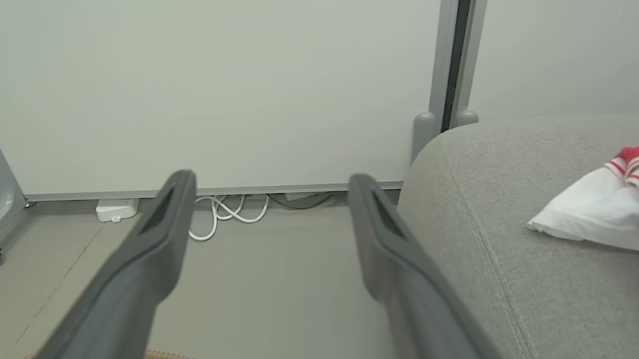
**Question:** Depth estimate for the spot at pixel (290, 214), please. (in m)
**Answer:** 0.917 meters

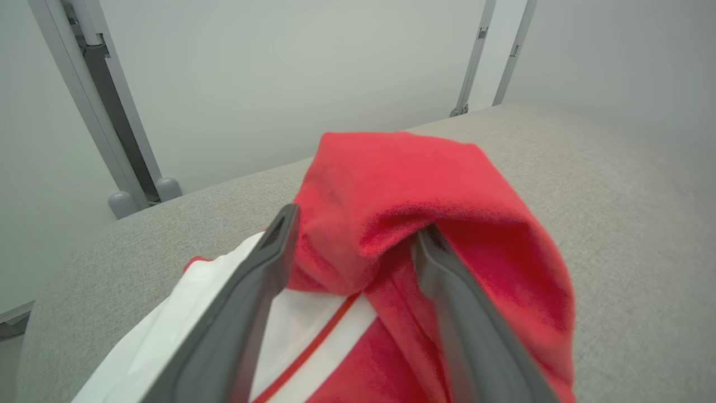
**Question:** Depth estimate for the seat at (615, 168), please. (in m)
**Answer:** 0.437 meters

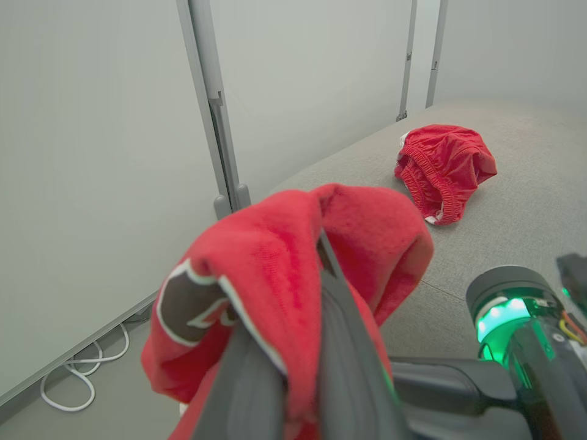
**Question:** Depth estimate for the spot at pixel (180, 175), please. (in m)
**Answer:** 0.725 meters

